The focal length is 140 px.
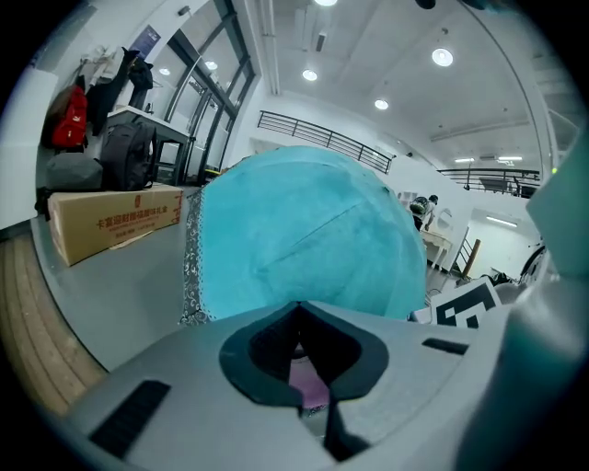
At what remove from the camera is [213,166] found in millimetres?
3772

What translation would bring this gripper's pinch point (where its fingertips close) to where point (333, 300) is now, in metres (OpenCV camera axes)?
(0.051, 0.054, 0.094)

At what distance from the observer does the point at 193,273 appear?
0.232 metres

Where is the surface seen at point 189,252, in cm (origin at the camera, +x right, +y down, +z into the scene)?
(-23.1, 4.3, 25.6)

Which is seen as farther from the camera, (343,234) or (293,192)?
(293,192)

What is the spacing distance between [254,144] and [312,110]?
9.810ft

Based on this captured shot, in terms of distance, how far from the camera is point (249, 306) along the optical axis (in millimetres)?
194

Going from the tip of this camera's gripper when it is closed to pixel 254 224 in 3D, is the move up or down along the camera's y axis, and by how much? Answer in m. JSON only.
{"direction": "up", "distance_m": 0.068}

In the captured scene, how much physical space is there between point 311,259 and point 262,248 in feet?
0.258

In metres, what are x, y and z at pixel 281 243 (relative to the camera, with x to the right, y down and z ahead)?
(-0.023, 0.016, 0.216)

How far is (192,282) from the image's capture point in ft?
0.736

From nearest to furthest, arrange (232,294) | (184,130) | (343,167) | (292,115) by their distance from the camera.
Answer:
(232,294) < (343,167) < (184,130) < (292,115)

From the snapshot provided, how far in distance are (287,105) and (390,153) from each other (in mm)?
5290

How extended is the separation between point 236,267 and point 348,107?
7.659 m

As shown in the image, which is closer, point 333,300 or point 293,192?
point 333,300

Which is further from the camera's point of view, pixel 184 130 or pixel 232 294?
pixel 184 130

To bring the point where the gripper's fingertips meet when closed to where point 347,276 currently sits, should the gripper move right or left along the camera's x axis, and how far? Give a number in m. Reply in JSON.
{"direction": "right", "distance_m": 0.075}

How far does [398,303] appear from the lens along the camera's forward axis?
217 millimetres

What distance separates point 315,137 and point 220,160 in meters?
3.910

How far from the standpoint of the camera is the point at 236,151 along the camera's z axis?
4271 millimetres

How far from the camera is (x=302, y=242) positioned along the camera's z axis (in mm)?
212

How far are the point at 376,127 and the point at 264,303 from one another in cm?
792.3

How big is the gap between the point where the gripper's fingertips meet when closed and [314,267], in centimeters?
9.8

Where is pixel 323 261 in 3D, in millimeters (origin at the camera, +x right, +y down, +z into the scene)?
(42, 44, 208)

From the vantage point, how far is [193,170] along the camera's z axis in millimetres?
2983

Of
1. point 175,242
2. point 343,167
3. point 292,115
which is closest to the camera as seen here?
point 343,167

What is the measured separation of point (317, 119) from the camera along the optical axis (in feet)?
16.295
